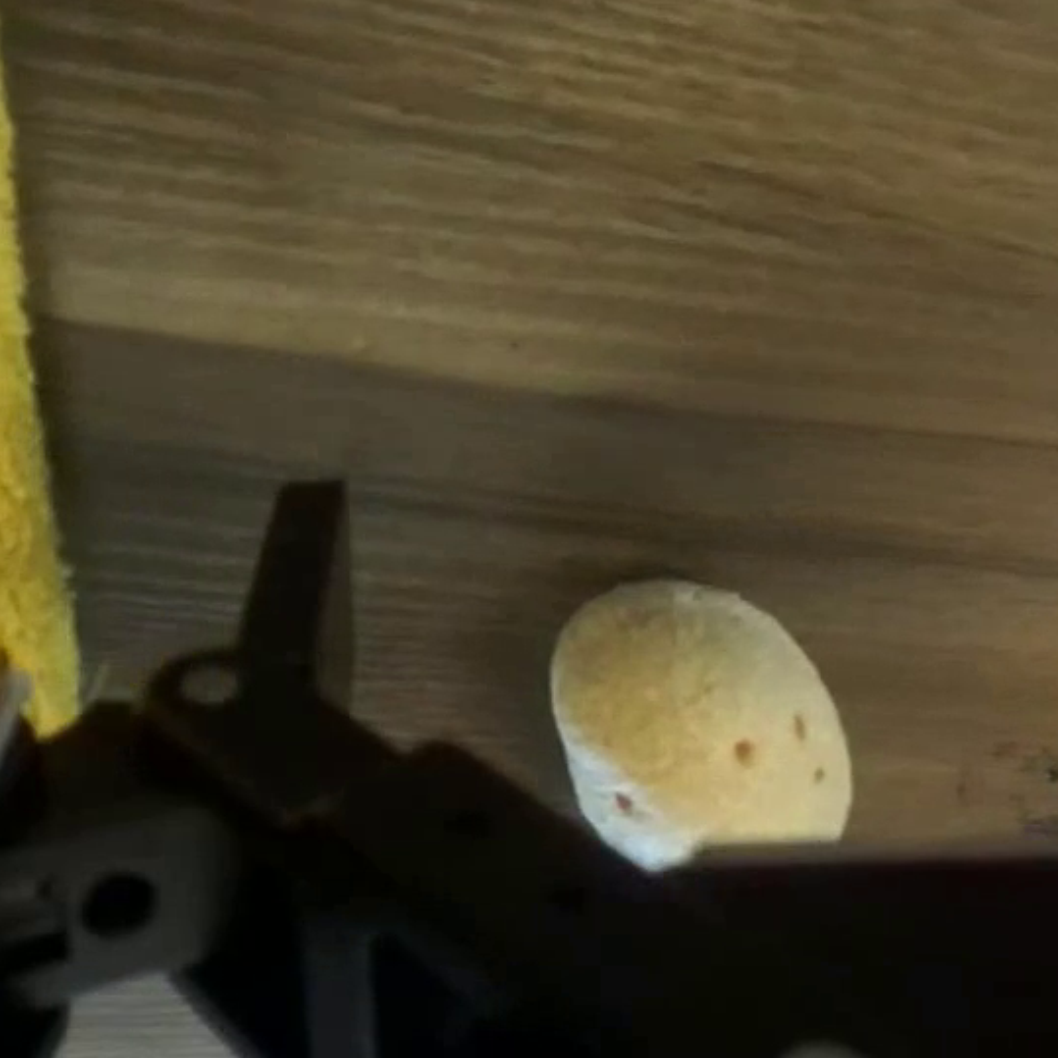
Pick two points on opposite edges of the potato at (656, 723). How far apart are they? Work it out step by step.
Real span ≈ 4.2 cm
Edges: (559, 740), (831, 695)
Span in pixels = √((831 − 559)² + (740 − 695)²) = 276 px
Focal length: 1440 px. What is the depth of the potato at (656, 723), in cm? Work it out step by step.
Distance from the camera = focal length × real span ÷ span in pixels = 1440 × 4.2 ÷ 276 = 21.9 cm
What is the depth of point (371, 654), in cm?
21.5
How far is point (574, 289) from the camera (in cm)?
18.7
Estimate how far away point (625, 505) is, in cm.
20.8
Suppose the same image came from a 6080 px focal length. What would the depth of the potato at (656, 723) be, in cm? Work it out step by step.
Distance from the camera = focal length × real span ÷ span in pixels = 6080 × 4.2 ÷ 276 = 92.5 cm
